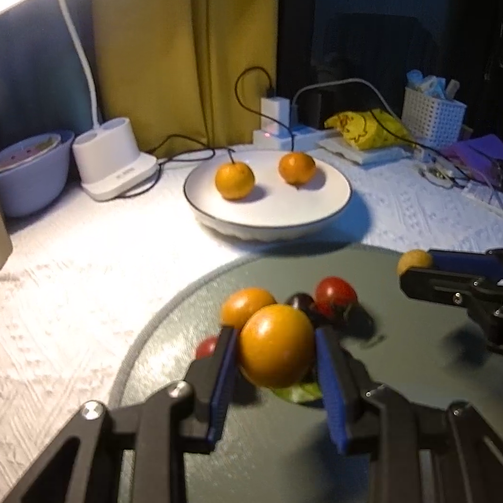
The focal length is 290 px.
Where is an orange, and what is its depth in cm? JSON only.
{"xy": [277, 354], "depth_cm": 10.8}
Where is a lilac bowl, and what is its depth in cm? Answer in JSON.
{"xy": [36, 177], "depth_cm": 24.8}
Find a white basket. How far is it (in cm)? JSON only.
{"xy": [434, 121], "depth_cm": 41.9}
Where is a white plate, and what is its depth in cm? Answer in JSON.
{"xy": [277, 212], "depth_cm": 29.4}
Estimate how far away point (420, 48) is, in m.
0.53
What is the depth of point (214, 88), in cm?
37.0
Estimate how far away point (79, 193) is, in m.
0.33
